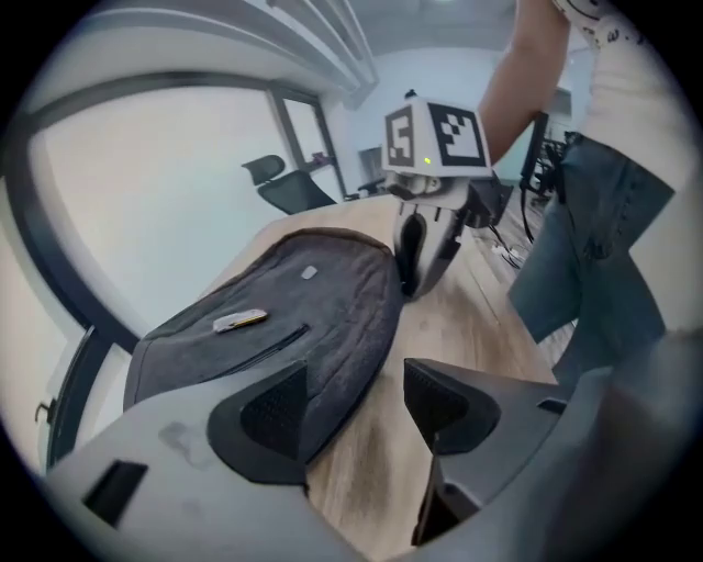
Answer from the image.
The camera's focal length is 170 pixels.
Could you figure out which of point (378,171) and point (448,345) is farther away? point (378,171)
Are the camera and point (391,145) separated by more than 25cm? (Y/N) N
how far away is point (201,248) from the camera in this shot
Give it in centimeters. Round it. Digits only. 62
